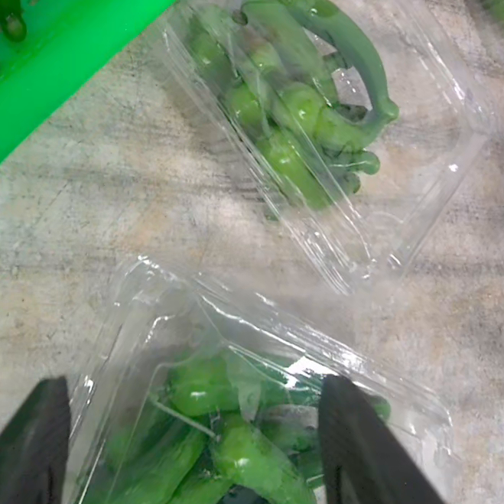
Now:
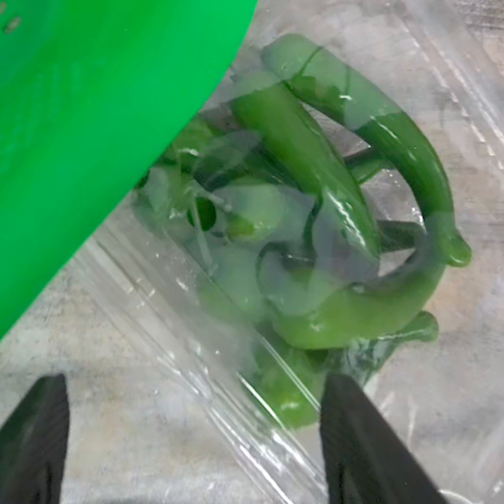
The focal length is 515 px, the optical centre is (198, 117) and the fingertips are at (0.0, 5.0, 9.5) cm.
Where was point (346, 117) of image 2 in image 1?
[321, 29]
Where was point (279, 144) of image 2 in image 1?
[276, 32]
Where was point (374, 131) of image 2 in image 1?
[340, 40]
